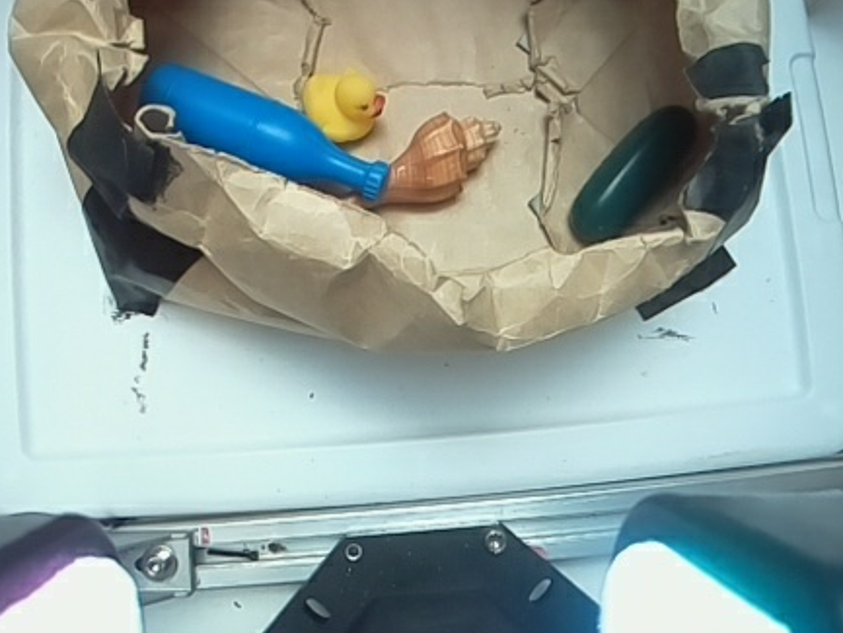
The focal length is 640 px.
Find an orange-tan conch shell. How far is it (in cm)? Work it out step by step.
Position in the image: (442, 158)
Edge pixels: (404, 207), (469, 119)
Span in pixels = sqrt((469 - 404)^2 + (207 - 119)^2) = 109 px
True span ≈ 4.7 cm
Depth = focal length * true span / span in pixels = 640 * 4.7 / 109 = 27.6 cm
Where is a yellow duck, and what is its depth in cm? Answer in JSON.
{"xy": [341, 102], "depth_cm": 28.6}
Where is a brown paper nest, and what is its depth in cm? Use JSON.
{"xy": [398, 269], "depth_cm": 18.9}
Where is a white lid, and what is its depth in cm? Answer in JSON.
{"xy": [398, 398], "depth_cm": 28.9}
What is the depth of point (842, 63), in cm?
29.3
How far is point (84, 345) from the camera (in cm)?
29.6
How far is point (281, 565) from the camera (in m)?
0.284
